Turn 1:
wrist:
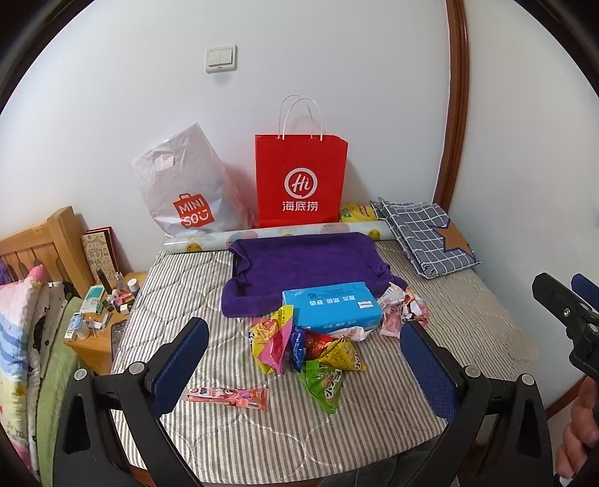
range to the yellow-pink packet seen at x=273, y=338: 11.9in
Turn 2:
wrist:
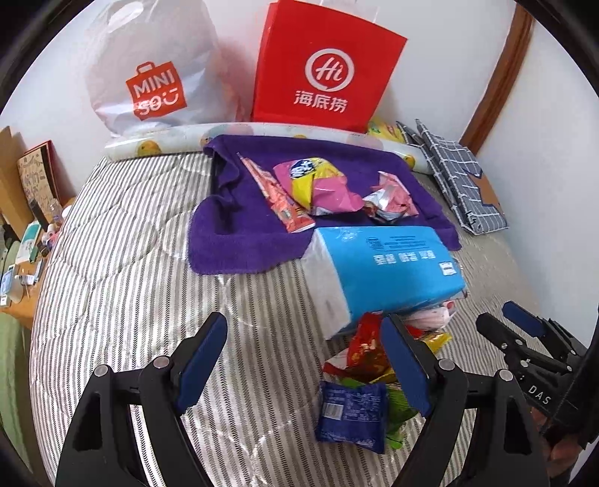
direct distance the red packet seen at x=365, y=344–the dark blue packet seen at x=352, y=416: 2.2in
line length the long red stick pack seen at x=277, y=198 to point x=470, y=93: 28.7in
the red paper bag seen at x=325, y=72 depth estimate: 11.8in
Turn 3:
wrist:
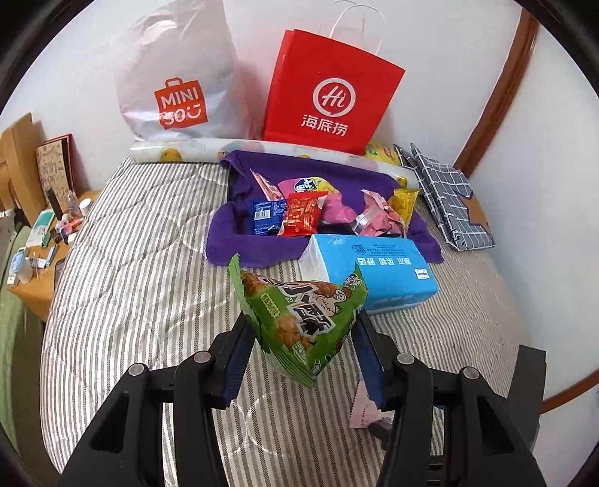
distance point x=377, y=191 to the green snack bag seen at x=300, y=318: 16.6in
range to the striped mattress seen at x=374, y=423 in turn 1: 9.9in
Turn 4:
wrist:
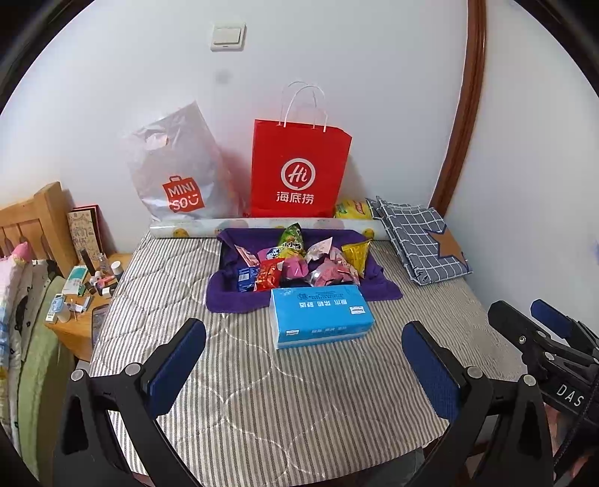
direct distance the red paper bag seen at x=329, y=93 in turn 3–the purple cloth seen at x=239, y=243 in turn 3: 13.3in
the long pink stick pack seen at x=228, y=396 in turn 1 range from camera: 10.0in
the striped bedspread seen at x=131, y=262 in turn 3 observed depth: 8.7in
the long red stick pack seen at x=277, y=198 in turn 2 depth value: 10.3in
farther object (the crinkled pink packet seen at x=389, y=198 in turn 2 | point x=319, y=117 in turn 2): point x=319, y=117 in turn 2
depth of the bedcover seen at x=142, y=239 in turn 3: 9.6in
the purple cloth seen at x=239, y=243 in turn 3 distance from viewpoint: 9.6in
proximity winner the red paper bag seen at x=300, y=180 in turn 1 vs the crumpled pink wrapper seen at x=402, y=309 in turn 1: the crumpled pink wrapper
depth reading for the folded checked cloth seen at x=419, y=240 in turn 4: 24.4in
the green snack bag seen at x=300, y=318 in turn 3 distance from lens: 4.0in
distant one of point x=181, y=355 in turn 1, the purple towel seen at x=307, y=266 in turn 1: the purple towel seen at x=307, y=266 in turn 1
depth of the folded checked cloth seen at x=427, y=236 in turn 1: 24.7in
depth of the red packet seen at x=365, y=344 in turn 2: 6.2in
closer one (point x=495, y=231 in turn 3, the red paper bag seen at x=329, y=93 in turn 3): the red paper bag seen at x=329, y=93 in turn 3
